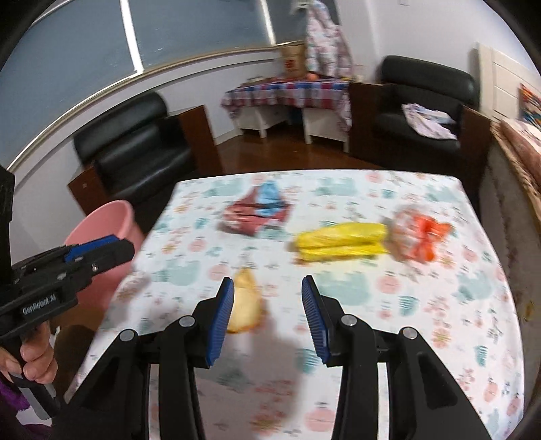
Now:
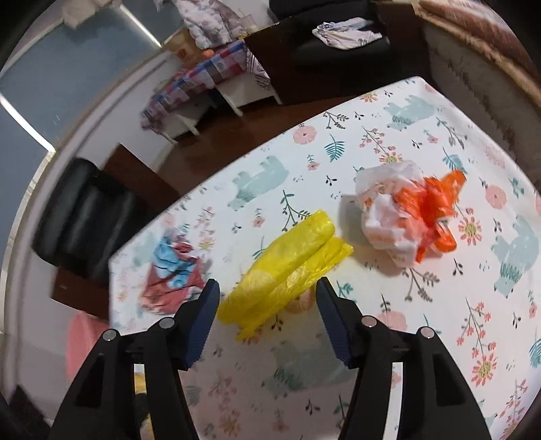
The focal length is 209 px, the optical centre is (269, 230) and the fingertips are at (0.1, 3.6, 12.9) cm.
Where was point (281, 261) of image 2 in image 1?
[351, 234]
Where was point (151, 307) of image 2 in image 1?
[233, 218]
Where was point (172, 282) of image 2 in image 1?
[259, 210]
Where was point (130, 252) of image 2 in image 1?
[208, 184]
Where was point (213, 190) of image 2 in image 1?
[304, 178]
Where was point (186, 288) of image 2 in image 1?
[268, 218]
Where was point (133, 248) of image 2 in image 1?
[213, 182]
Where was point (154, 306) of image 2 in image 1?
[236, 219]
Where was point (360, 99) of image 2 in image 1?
[413, 174]
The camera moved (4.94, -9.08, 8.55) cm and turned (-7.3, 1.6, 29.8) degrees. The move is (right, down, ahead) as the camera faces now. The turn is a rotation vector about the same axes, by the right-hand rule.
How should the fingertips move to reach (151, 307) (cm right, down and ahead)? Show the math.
Same point in image 1: (233, 218)
Lens distortion: too large to triangulate
Estimated depth ~ 16.2 cm
Right of the camera ~ -11.0 cm
Down from the camera ~ 7.2 cm
Offset = (right, down, depth) - fingertips = (-11.0, 7.2, 16.2) - (0.1, 3.6, 12.9) = (-11.1, 3.6, 3.3) cm
Between the fingers? no
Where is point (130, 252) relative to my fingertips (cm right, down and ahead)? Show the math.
Same point in image 1: (208, 184)
Lens distortion: too large to triangulate
Estimated depth ~ 25.8 cm
Right of the camera ~ -20.5 cm
Down from the camera ~ 3.4 cm
Offset = (right, down, depth) - fingertips = (-20.5, 3.4, 25.8) - (0.1, 3.6, 12.9) = (-20.6, -0.2, 12.9) cm
Between the fingers? no
